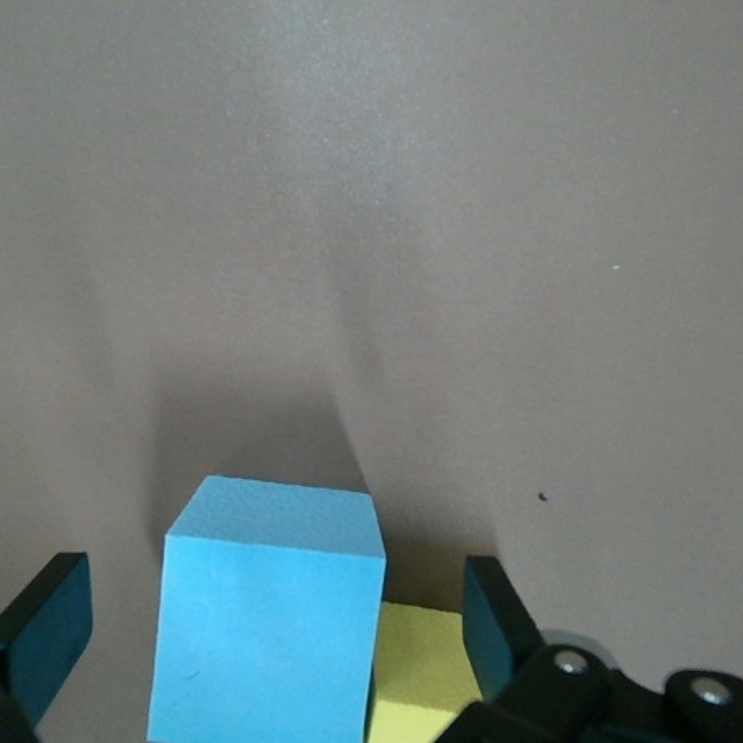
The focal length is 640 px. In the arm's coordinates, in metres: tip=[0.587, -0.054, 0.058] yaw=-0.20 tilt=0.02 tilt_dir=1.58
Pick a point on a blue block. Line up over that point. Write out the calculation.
Blue block: pixel (271, 612)
Where the gripper would land: (277, 591)
Gap right in the image ≈ -0.002 m
Gap up in the image ≈ -0.005 m
Image right, in the arm's axes = (cos(yaw), sin(yaw)) = (cos(-0.20), sin(-0.20)) = (0.980, -0.199)
Image up, in the arm's axes = (-sin(yaw), cos(yaw)) = (0.199, 0.980)
Move = gap right * image right + gap up * image up = -0.002 * (0.980, -0.199) + (-0.005) * (0.199, 0.980) = (-0.003, -0.005) m
Goal = tip + move = (0.587, -0.054) + (-0.003, -0.005) = (0.584, -0.059) m
Length of the move = sqrt((-0.003)^2 + (-0.005)^2) = 0.006 m
Lined up before moving (within 0.02 m)? 0.006 < 0.02, so yes
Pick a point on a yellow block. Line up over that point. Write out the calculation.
Yellow block: pixel (420, 686)
Where the gripper would land: (277, 591)
Gap right in the image ≈ 0.040 m
Gap up in the image ≈ -0.037 m
Image right, in the arm's axes = (cos(yaw), sin(yaw)) = (cos(-0.20), sin(-0.20)) = (0.980, -0.199)
Image up, in the arm's axes = (-sin(yaw), cos(yaw)) = (0.199, 0.980)
Move = gap right * image right + gap up * image up = 0.040 * (0.980, -0.199) + (-0.037) * (0.199, 0.980) = (0.032, -0.044) m
Goal = tip + move = (0.587, -0.054) + (0.032, -0.044) = (0.619, -0.098) m
Length of the move = sqrt(0.032^2 + (-0.044)^2) = 0.054 m
Lined up before moving (within 0.02 m)? 0.054 >= 0.02, so no
